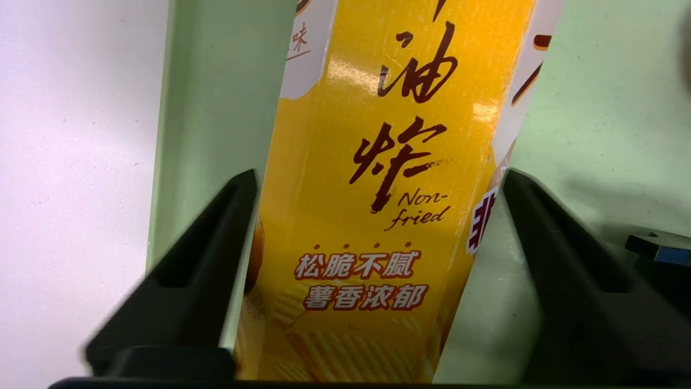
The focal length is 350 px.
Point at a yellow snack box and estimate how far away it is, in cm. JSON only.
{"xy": [411, 73], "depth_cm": 7.4}
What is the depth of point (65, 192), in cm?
16.8
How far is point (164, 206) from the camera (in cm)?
16.0
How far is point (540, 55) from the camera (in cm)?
7.5
